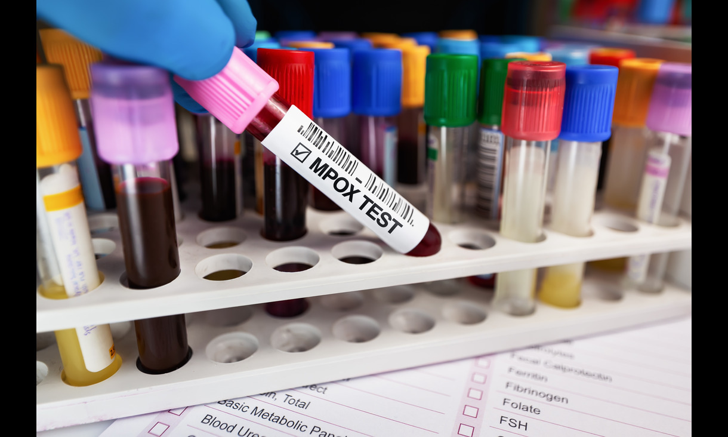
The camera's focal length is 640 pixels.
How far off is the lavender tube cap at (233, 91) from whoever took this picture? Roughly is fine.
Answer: 154 millimetres
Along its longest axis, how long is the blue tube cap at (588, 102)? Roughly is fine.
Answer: 22 millimetres
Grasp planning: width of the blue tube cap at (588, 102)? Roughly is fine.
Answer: 14 millimetres
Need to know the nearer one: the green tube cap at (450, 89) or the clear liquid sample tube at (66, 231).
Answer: the clear liquid sample tube
